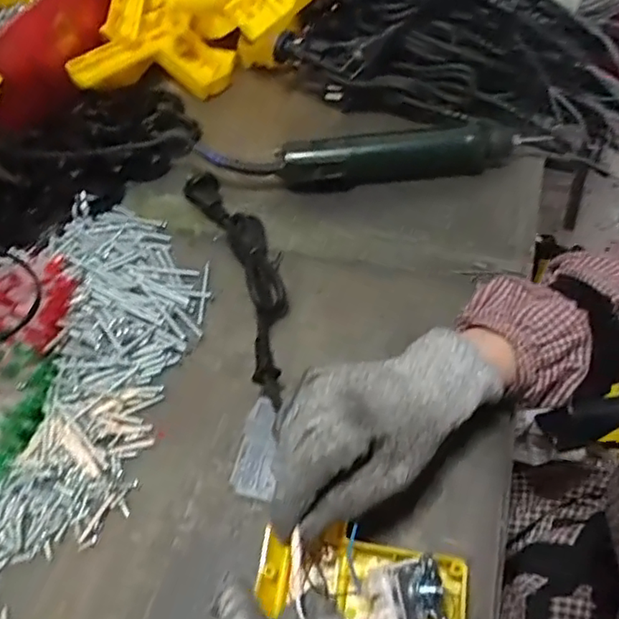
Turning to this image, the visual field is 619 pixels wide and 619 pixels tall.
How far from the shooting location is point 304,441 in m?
0.29

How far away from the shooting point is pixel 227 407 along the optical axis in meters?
0.42

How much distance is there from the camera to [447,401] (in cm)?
33.4

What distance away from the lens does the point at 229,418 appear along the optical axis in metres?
0.42

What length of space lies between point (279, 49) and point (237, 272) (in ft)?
0.84

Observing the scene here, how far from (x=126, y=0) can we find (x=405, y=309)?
0.45 metres

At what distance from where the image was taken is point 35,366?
0.41m

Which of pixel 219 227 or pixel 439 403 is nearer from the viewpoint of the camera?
pixel 439 403

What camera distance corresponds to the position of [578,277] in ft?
1.31

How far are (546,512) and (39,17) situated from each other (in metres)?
0.68

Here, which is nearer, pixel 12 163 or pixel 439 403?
pixel 439 403

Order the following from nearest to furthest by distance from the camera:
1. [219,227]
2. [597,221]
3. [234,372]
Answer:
[234,372] < [219,227] < [597,221]

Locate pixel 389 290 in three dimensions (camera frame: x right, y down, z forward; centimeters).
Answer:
(6.5, -1.5, 46.4)

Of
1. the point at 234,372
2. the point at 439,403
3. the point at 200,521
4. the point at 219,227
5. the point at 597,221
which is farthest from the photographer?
the point at 597,221

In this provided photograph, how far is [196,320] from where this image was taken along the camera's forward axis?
18.04 inches

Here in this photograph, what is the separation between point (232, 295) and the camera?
1.550 feet

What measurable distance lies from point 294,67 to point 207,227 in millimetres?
244

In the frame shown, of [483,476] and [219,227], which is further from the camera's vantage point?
[219,227]

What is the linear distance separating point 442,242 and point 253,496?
0.26 metres

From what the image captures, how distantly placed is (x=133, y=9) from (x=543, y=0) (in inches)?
16.92

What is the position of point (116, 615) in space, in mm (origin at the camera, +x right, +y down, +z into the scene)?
(-115, 183, 348)

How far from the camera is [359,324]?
0.45 metres

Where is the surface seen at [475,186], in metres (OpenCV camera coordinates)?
(0.154, -0.114, 0.526)
